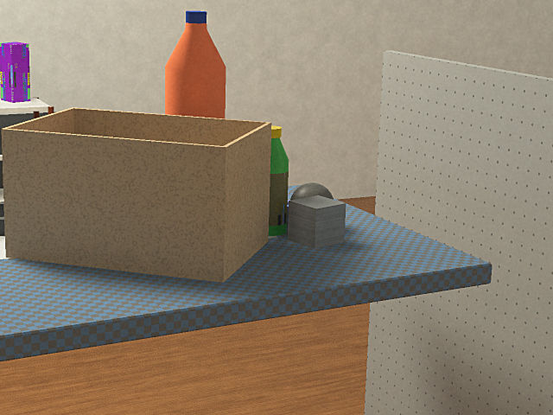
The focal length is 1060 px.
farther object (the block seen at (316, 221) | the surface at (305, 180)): The surface at (305, 180).
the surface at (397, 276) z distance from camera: 1.36 m.
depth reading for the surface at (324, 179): 5.59 m.
